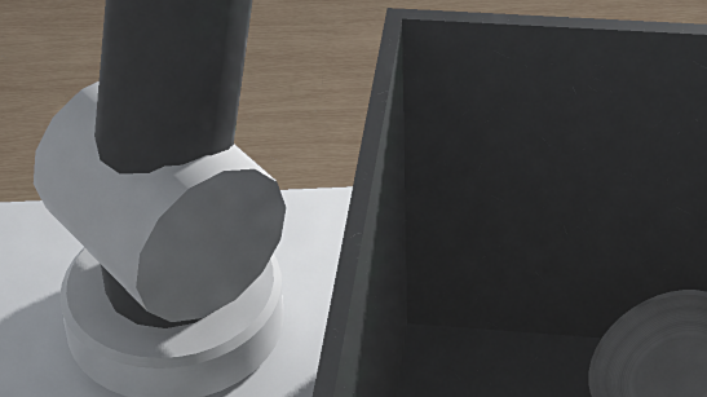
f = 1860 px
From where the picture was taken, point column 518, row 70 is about 92.8cm away.
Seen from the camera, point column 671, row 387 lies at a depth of 93.4cm.
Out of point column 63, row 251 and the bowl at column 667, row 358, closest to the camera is the bowl at column 667, row 358.
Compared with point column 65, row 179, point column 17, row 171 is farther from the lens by 128.6cm.
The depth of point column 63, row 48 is 244.8cm.
